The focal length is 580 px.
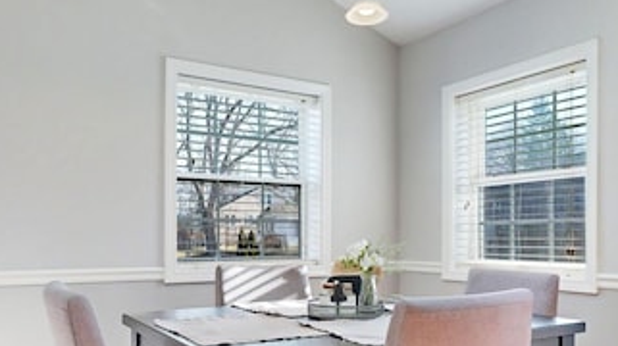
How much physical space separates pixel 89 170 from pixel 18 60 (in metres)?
0.56

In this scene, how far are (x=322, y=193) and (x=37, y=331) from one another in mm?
1696

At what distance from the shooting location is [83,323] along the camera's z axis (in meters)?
1.34

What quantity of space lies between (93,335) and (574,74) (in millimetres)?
2448

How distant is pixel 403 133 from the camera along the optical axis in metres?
3.82

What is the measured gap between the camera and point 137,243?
292 centimetres

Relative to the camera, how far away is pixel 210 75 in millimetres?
3176

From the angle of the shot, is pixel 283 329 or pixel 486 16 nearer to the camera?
pixel 283 329

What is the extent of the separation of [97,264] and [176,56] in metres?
1.12

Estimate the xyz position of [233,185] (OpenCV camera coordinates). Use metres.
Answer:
(-0.42, 0.08, 3.31)

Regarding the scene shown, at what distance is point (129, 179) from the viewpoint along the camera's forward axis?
2.93m

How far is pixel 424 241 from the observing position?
3.57 metres

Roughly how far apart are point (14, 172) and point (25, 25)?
66 cm

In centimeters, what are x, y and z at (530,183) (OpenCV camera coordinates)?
(116, 6, 303)

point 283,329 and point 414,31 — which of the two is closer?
point 283,329

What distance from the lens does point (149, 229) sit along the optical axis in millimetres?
2952

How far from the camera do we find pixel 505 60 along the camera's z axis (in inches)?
124

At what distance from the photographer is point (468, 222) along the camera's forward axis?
11.0 feet

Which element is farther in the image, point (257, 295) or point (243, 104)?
point (243, 104)

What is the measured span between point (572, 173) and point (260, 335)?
6.05 ft

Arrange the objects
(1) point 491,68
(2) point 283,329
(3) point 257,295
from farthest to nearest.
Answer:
(1) point 491,68
(3) point 257,295
(2) point 283,329

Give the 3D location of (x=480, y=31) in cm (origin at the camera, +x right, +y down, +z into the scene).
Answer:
(96, -77, 331)

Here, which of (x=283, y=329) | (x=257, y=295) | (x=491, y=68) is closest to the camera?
(x=283, y=329)
